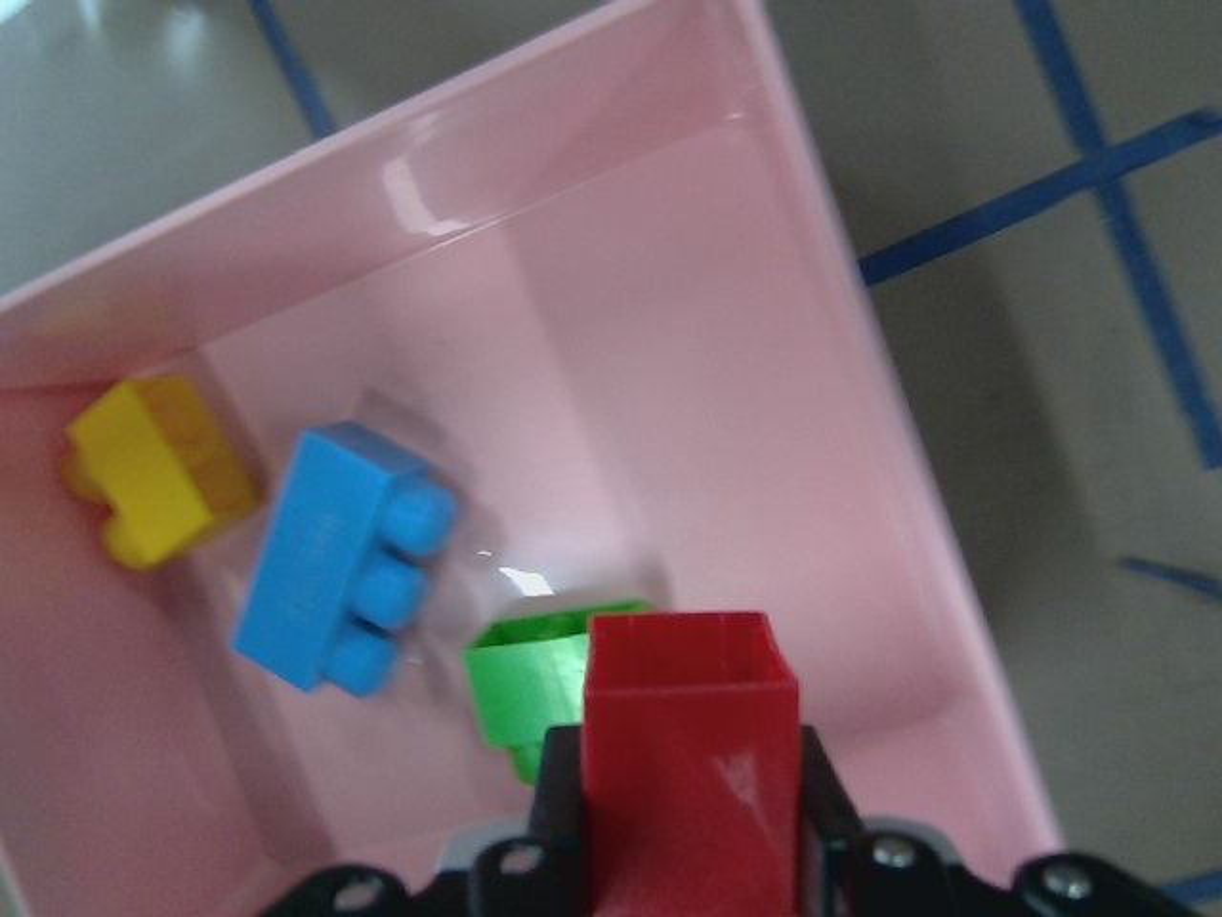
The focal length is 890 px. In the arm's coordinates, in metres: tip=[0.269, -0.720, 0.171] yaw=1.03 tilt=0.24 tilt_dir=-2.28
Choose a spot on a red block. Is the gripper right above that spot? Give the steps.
Red block: pixel (690, 734)
Where the gripper would land: (680, 778)
Offset right in the picture ≈ 0.007 m
Offset up in the picture ≈ 0.021 m
Picture right, in the arm's axes = (cos(yaw), sin(yaw)) = (cos(1.03), sin(1.03)) = (0.515, 0.857)
Picture up, in the arm's axes = (-sin(yaw), cos(yaw)) = (-0.857, 0.515)
Move = offset right × picture right + offset up × picture up = 0.007 × (0.515, 0.857) + 0.021 × (-0.857, 0.515) = (-0.014, 0.017) m
Target = tip + move = (0.269, -0.720) + (-0.014, 0.017) = (0.255, -0.703) m
Length of the move = √((-0.014)² + 0.017²) = 0.022 m
Lined up (within 0.02 m)? 0.022 ≥ 0.02, so no
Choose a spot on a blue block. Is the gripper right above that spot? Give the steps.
Blue block: pixel (337, 581)
Where the gripper would land: (680, 778)
Offset right in the picture ≈ -0.149 m
Offset up in the picture ≈ 0.003 m
Picture right, in the arm's axes = (cos(yaw), sin(yaw)) = (cos(1.03), sin(1.03)) = (0.515, 0.857)
Picture up, in the arm's axes = (-sin(yaw), cos(yaw)) = (-0.857, 0.515)
Move = offset right × picture right + offset up × picture up = -0.149 × (0.515, 0.857) + 0.003 × (-0.857, 0.515) = (-0.079, -0.126) m
Target = tip + move = (0.269, -0.720) + (-0.079, -0.126) = (0.190, -0.846) m
Length of the move = √((-0.079)² + (-0.126)²) = 0.149 m
Lined up (within 0.02 m)? 0.149 ≥ 0.02, so no
